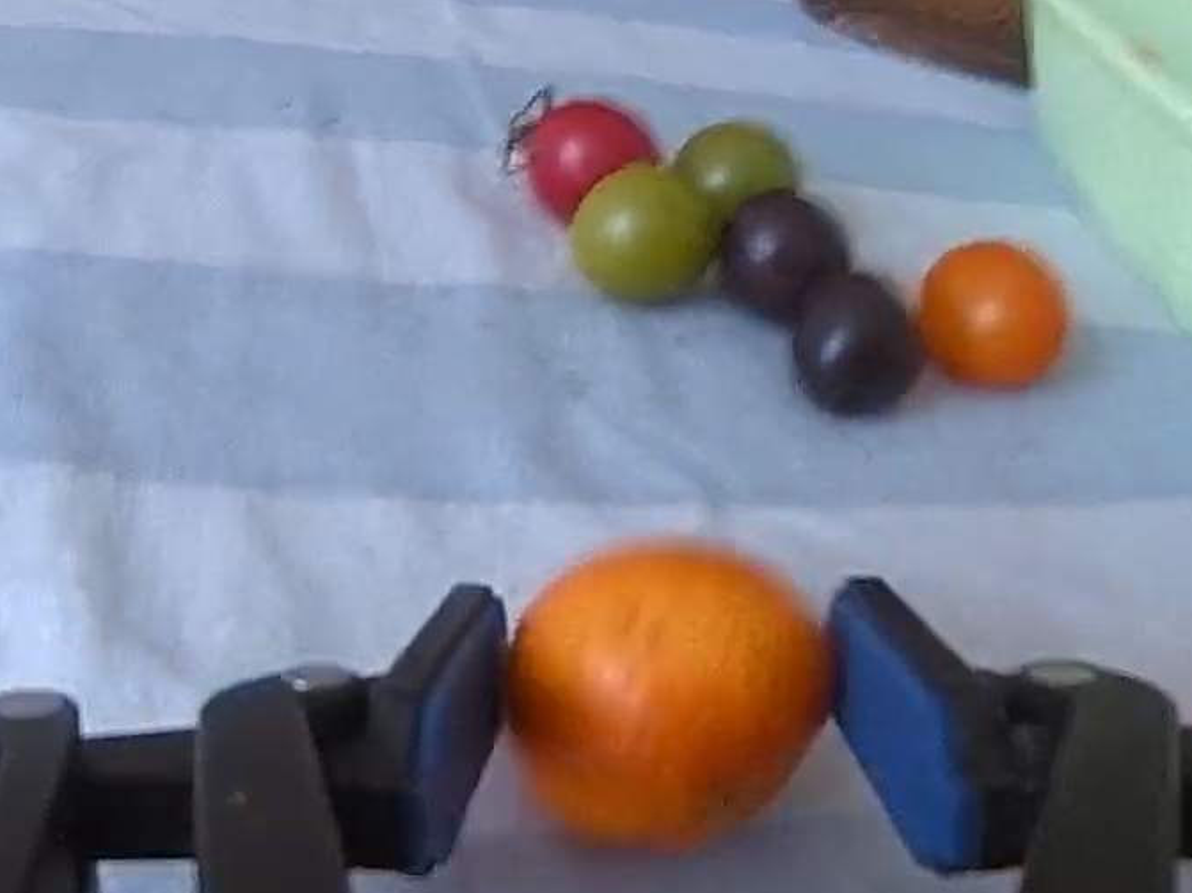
1. Which one is closer to the lens, the dark purple fruit near <784, 245> or the orange fruit near <665, 695>, in this image? Use a full sentence.
Between the dark purple fruit near <784, 245> and the orange fruit near <665, 695>, the one that comes first in depth is the orange fruit.
2. In the real world, how wide is the orange fruit near <665, 695>? Use a full sentence.
The orange fruit near <665, 695> has a width of 3.5 cm.
3. Please estimate how far the dark purple fruit near <784, 245> lies from the orange fruit near <665, 695>. Use a full sentence.
As the crow flies, the dark purple fruit near <784, 245> to the orange fruit near <665, 695> is 13.3 cm.
